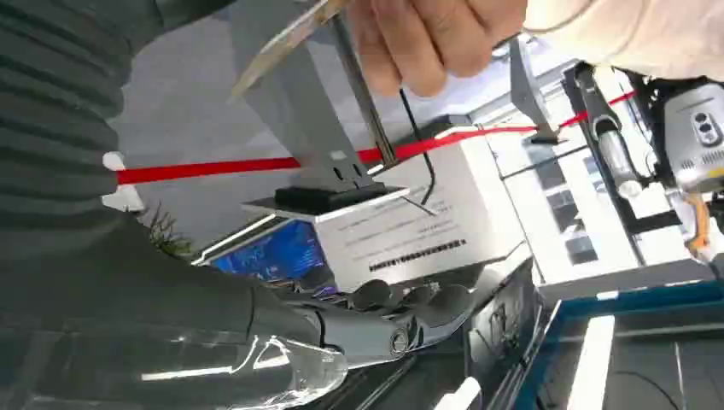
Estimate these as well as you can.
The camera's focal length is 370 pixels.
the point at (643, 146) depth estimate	1.60 m
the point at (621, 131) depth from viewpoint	1.60 m
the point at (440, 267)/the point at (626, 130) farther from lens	The point at (440, 267)
